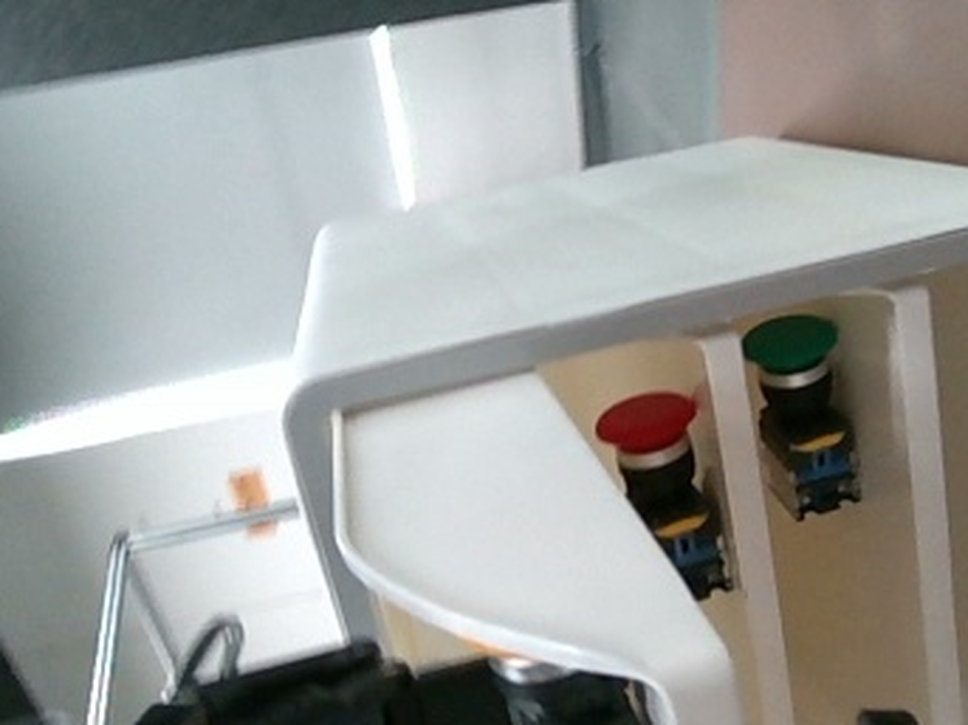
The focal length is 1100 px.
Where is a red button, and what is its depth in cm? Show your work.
Position in the image: (642, 424)
Edges: (599, 423), (690, 423)
Apparent span = 690 - 599 = 91 px
Real span ~ 3.4 cm
Distance = focal length * real span / apparent span = 1100 * 3.4 / 91 = 41.1 cm
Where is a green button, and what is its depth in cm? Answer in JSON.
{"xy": [794, 342], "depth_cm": 43.2}
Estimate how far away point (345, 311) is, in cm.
38.9
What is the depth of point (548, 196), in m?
0.571
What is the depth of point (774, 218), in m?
0.415
